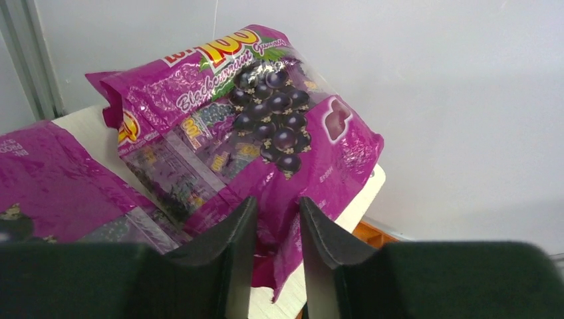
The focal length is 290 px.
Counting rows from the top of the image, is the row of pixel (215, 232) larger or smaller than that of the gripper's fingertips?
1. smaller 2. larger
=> 2
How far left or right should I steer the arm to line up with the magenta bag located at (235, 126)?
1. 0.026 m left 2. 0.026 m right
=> 1
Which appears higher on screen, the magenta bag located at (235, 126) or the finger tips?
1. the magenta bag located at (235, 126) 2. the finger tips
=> 1
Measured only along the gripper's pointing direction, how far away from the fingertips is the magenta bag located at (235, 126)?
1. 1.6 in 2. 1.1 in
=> 1
